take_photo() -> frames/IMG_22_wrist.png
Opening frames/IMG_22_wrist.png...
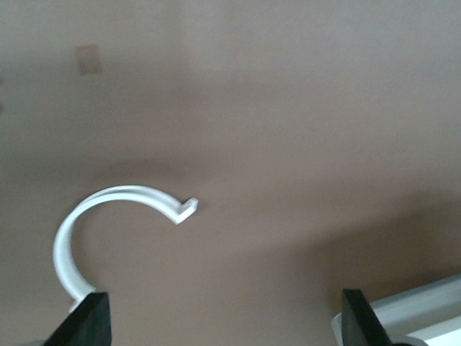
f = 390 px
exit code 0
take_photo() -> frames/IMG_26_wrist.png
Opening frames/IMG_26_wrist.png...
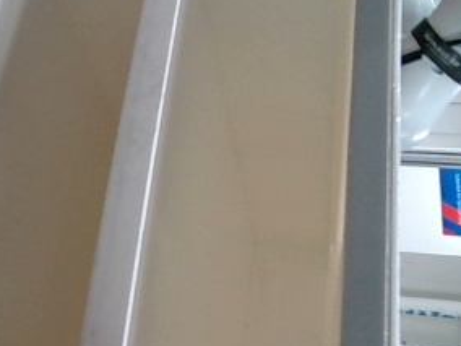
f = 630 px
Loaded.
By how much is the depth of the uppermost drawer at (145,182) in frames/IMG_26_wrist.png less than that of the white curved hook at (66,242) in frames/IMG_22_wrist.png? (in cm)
28.6 cm
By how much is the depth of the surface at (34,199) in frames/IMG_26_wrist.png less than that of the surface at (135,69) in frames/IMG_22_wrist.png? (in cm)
19.1 cm
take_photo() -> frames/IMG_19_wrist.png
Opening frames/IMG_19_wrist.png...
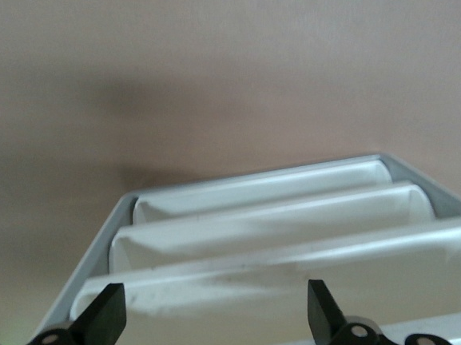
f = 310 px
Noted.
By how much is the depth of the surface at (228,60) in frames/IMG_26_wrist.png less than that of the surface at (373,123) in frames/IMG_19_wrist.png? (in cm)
6.4 cm
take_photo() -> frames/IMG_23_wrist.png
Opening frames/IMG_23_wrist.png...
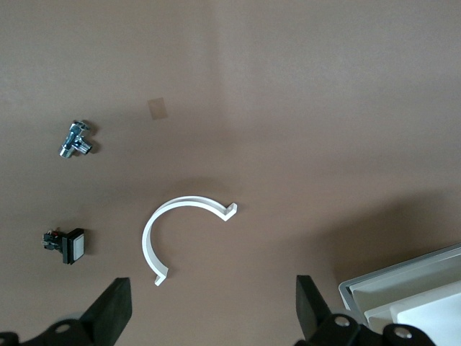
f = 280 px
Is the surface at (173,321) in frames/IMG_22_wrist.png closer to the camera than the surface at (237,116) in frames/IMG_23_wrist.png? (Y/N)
N
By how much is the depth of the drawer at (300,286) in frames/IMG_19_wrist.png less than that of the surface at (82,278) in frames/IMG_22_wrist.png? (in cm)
28.7 cm
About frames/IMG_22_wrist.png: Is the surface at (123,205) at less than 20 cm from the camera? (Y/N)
N
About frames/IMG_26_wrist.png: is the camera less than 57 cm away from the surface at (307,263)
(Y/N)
Y
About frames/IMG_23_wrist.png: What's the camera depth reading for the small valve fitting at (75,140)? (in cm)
40.3 cm
